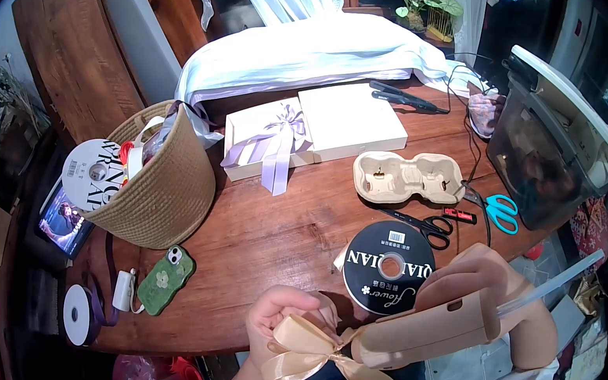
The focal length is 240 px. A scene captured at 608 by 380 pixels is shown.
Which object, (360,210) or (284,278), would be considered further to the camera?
(360,210)

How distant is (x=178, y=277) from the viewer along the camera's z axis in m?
0.39

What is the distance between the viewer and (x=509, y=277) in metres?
0.11

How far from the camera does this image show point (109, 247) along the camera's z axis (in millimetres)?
448

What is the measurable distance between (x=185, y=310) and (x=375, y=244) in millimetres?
362

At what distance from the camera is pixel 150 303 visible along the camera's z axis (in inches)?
14.35

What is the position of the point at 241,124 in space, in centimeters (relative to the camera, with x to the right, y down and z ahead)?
(-15.7, -16.7, 58.1)

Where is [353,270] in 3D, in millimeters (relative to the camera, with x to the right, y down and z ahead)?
(77, 123, 351)

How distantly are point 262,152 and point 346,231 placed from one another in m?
0.26

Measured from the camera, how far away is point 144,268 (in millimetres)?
421

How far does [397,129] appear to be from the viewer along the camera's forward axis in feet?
1.55

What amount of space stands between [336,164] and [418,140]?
8.14 inches

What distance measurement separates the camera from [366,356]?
121mm

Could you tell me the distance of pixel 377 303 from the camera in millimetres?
320

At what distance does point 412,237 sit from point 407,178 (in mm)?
106

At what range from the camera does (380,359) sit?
11.5 centimetres

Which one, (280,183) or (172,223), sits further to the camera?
(280,183)

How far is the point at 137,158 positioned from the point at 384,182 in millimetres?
456

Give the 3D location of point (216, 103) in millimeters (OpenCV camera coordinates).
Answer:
(-214, -221, 548)

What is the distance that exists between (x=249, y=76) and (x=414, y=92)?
0.46 meters

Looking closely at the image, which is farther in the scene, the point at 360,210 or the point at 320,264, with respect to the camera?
the point at 360,210
